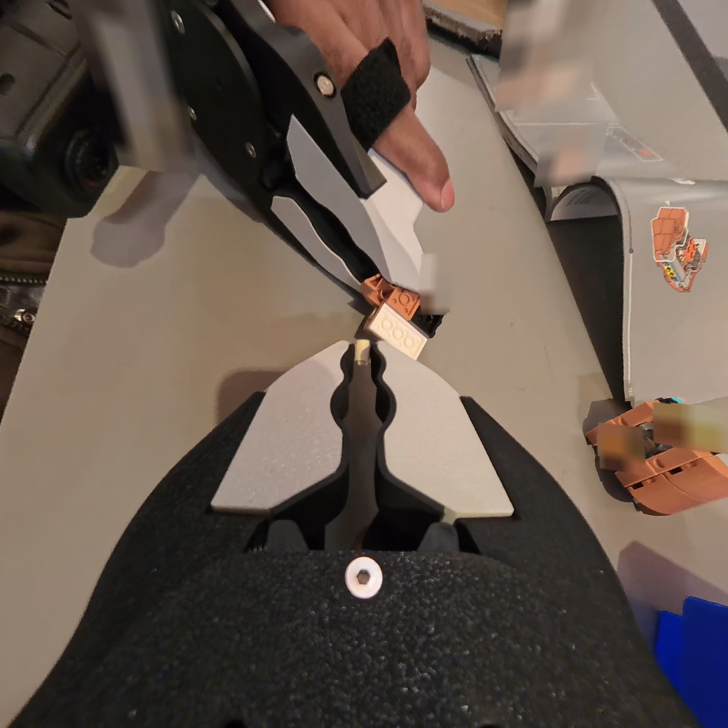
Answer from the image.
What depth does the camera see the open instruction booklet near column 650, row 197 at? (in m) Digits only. 0.191
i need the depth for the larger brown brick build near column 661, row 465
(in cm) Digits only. 15.3
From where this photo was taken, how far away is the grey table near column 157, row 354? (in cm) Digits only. 16.2
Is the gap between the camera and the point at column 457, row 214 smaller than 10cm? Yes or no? No.
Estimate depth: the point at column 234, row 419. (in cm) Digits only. 8.5
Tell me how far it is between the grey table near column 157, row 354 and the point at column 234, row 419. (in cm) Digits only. 10.8
